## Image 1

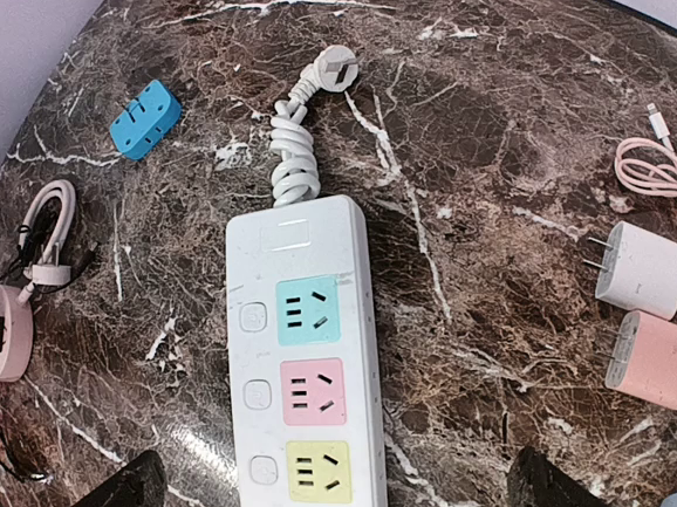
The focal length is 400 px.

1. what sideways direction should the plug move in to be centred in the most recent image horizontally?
left
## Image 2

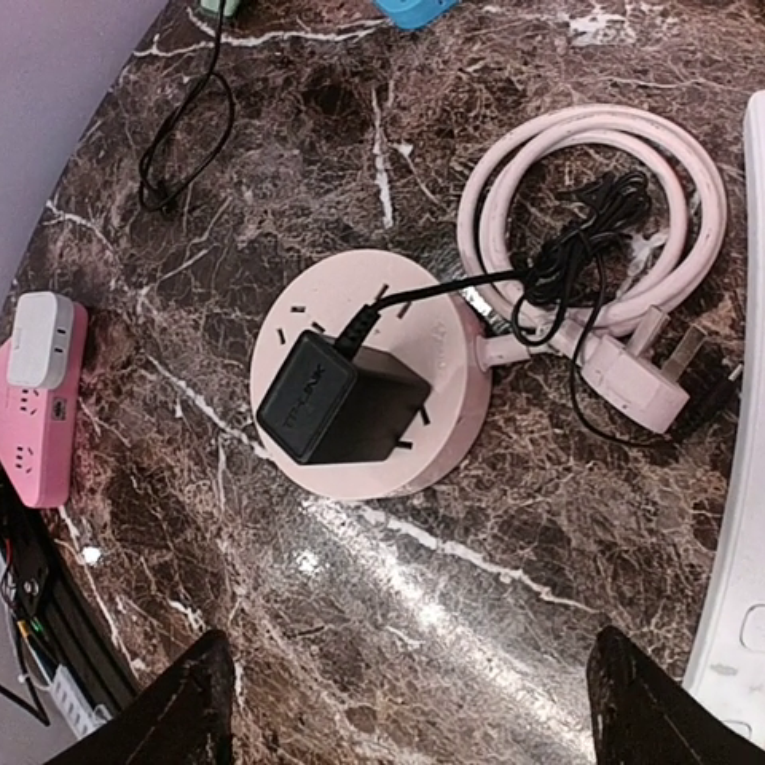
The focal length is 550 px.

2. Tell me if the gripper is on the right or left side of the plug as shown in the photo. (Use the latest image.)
left
